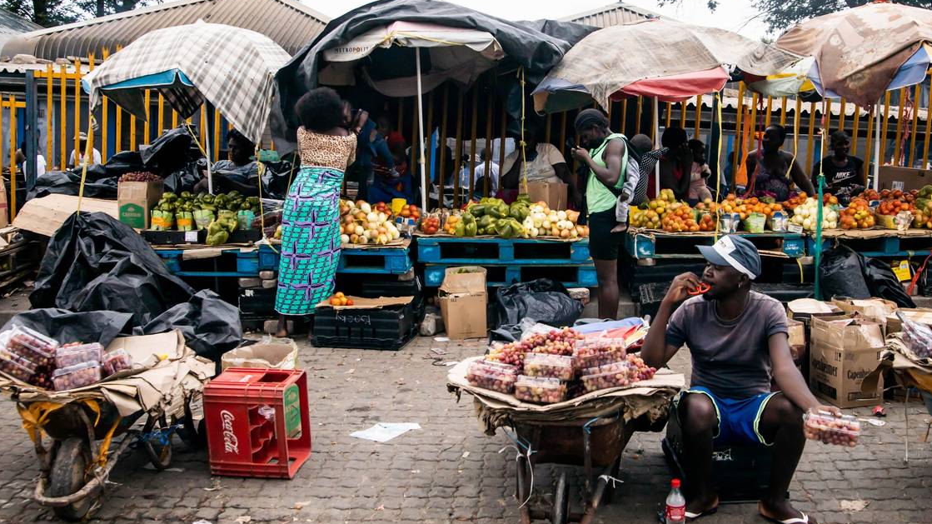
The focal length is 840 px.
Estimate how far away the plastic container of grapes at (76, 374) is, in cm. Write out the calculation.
Edge pixels: (52, 382), (101, 370)
Real span ≈ 26.2 cm
Span in pixels = √((101 − 52)² + (382 − 370)²) = 50 px
Distance = focal length × real span ÷ span in pixels = 840 × 26.2 ÷ 50 = 440.2 cm
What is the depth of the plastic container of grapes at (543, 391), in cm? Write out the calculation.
Edge pixels: (514, 386), (566, 392)
Real span ≈ 25.1 cm
Span in pixels = √((566 − 514)² + (392 − 386)²) = 52 px
Distance = focal length × real span ÷ span in pixels = 840 × 25.1 ÷ 52 = 405.5 cm
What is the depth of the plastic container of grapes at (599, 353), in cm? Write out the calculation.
Edge pixels: (572, 356), (624, 345)
Real span ≈ 26.0 cm
Span in pixels = √((624 − 572)² + (356 − 345)²) = 53 px
Distance = focal length × real span ÷ span in pixels = 840 × 26.0 ÷ 53 = 412.1 cm
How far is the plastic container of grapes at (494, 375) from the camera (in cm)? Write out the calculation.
Edge pixels: (468, 369), (516, 381)
Real span ≈ 24.6 cm
Span in pixels = √((516 − 468)² + (381 − 369)²) = 49 px
Distance = focal length × real span ÷ span in pixels = 840 × 24.6 ÷ 49 = 421.7 cm
